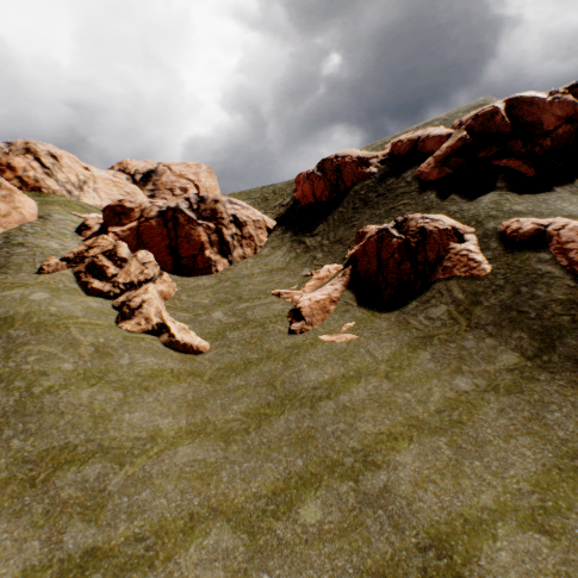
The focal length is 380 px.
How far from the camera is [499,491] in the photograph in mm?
9587

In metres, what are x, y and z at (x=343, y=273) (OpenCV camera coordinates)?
(3.04, -0.90, 20.76)

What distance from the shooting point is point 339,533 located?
9.55 meters

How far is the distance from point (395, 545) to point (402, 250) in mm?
12904

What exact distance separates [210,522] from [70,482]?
4363 mm

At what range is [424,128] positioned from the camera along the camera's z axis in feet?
97.1

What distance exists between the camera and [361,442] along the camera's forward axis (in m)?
11.7

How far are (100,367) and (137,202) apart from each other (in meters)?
17.2

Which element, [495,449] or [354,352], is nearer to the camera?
[495,449]

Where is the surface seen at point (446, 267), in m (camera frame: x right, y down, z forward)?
(7.43, -1.05, 17.61)

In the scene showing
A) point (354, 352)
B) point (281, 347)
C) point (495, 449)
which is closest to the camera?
point (495, 449)

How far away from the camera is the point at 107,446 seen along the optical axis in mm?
12525

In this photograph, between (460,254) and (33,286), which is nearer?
(460,254)

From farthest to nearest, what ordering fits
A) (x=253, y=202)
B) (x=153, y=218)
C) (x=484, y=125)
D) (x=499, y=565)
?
(x=253, y=202)
(x=153, y=218)
(x=484, y=125)
(x=499, y=565)

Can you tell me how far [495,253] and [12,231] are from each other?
97.9 feet

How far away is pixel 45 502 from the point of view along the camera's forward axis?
435 inches

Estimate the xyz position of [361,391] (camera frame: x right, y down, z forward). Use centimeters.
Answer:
(260, 359, 1369)

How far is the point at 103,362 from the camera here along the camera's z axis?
1570cm

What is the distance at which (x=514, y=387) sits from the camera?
12228 mm

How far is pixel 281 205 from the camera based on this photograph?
3654cm

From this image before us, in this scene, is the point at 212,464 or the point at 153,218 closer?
the point at 212,464

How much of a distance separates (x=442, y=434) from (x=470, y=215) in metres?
12.4

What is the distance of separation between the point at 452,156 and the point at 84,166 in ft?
169
